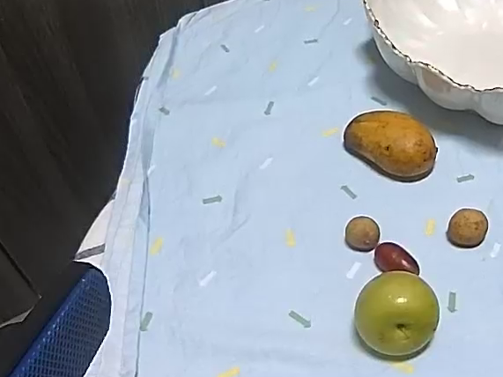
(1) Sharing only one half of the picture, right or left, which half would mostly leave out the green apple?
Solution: left
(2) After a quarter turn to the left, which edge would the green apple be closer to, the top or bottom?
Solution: top
